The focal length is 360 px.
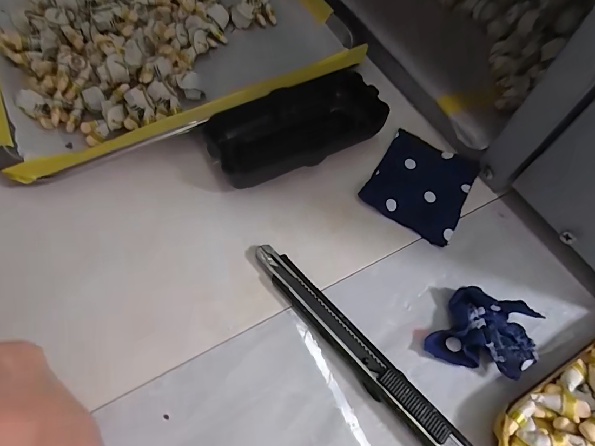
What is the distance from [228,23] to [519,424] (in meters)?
0.330

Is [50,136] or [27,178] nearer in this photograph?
[27,178]

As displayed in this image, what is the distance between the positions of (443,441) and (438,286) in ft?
0.248

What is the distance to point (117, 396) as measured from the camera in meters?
0.168

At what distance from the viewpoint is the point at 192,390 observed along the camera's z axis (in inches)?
6.66

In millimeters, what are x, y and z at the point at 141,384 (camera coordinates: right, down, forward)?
(-75, 77, 171)

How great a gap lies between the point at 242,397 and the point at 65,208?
0.155 m

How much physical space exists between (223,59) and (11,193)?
17.5 cm

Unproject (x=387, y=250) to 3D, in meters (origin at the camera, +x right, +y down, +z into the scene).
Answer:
(0.052, 0.016, 0.207)

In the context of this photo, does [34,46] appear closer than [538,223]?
No

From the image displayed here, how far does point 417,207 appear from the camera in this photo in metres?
0.220

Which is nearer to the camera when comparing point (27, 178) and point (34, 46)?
point (27, 178)

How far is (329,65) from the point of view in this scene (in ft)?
0.838

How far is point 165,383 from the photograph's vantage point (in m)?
0.170

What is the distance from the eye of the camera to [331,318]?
18.0cm

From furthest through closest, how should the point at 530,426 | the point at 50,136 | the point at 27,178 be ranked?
1. the point at 50,136
2. the point at 27,178
3. the point at 530,426

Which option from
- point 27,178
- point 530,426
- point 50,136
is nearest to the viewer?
point 530,426

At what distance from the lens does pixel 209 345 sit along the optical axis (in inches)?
7.10

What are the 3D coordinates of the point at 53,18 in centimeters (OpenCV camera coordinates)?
(-17.2, -14.4, 25.2)

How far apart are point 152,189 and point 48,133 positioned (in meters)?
0.088

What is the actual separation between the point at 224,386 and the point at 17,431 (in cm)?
9.3

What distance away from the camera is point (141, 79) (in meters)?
0.247

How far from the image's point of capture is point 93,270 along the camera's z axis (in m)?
0.199
